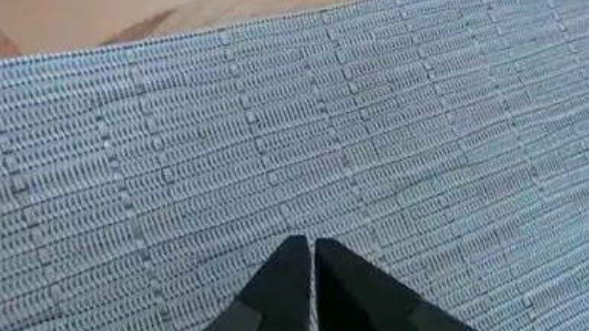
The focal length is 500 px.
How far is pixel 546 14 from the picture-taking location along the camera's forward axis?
0.174 meters

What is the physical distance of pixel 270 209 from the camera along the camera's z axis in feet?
0.420

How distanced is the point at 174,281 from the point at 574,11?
162 mm

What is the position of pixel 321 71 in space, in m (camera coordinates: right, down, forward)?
(0.007, -0.027, 0.142)

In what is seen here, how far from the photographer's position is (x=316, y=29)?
0.474 feet

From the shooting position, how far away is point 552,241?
6.05 inches

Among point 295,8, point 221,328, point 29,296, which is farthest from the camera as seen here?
point 295,8

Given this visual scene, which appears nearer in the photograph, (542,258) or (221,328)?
(221,328)

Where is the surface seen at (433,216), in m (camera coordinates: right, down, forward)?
(0.039, 0.015, 0.143)

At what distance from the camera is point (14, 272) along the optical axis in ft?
0.346

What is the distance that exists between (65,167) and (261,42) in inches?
2.42

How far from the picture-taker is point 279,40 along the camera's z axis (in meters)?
0.140

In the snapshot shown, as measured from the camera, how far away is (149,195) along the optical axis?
11.9 centimetres

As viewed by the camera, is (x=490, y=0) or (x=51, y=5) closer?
(x=51, y=5)

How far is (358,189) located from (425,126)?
1.19 inches

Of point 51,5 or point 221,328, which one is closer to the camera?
point 221,328

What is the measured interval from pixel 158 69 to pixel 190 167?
0.027 metres

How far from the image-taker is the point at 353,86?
14.4 cm

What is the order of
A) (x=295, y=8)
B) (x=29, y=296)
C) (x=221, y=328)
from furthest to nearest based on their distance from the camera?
(x=295, y=8)
(x=29, y=296)
(x=221, y=328)

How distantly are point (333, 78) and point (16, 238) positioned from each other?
0.091 metres

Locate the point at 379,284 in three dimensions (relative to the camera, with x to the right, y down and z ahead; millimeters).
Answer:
(14, 19, 81)

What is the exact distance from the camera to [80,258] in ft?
0.363
